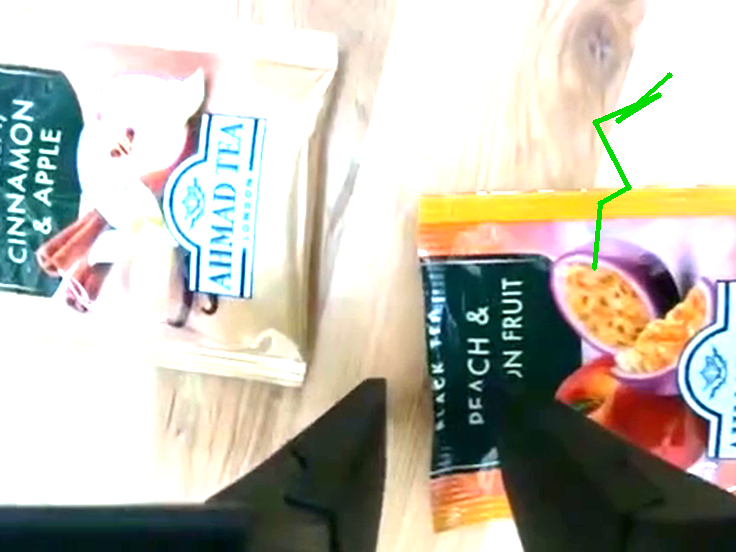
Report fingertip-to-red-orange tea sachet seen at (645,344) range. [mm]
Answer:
39
